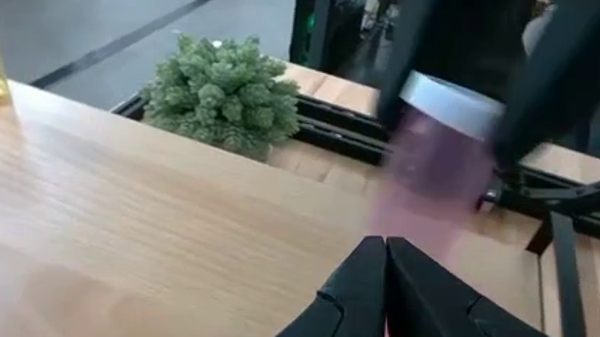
> I'm curious how long the white cap at pixel [459, 109] is. Report lengths in millimetres.
24 millimetres
> How broad is the white cap at pixel [459, 109] (millimetres)?
10 millimetres
> Measure the pink bottle at pixel [440, 159] to the white cap at pixel [459, 109], straight line. Report lengths in millimetres.
13 millimetres
> Tell me the distance from the viewpoint to the pink bottle at pixel [440, 159]. Report lengths in millimetres.
115 millimetres
